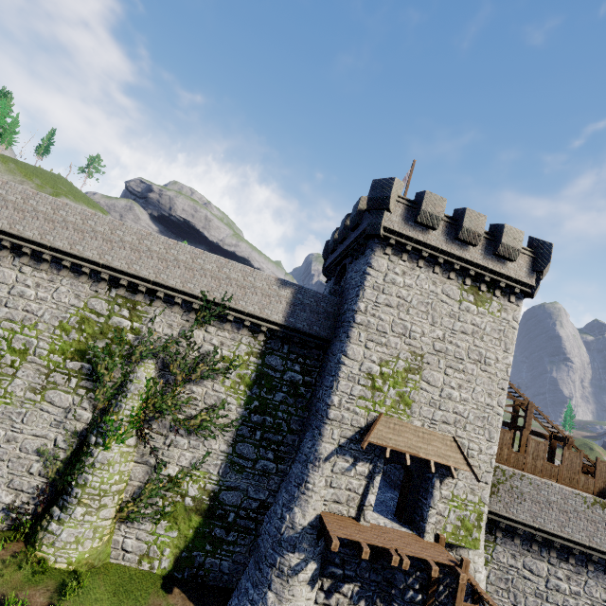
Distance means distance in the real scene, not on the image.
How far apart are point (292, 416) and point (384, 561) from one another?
815 cm

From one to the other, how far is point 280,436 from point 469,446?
1009cm

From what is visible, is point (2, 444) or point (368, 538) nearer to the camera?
point (368, 538)

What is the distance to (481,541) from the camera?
51.4ft

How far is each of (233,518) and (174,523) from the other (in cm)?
295

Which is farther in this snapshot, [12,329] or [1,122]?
[1,122]

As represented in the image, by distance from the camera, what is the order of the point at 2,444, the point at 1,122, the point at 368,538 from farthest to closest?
the point at 1,122 → the point at 2,444 → the point at 368,538

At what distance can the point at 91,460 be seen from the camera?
14438 mm

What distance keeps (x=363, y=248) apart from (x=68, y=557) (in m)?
20.5

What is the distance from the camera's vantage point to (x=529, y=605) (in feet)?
55.7

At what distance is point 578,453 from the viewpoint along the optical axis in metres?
18.6

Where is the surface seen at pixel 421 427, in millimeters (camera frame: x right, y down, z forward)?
(6128, 6421, 15625)

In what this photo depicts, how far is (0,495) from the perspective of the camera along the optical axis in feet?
47.4

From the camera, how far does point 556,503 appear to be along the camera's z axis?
17.5 metres

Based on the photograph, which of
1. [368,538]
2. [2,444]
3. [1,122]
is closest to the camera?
[368,538]

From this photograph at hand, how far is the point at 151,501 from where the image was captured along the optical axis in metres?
15.6

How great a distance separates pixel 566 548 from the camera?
57.2 ft

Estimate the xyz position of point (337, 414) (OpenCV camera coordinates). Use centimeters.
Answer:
(170, 548, 1494)

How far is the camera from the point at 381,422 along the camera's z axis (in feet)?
49.3

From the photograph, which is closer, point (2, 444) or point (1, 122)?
point (2, 444)

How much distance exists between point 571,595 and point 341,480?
50.8 feet

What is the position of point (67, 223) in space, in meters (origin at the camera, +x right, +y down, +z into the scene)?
(-12.57, -4.22, 16.19)

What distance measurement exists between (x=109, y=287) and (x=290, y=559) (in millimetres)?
16026
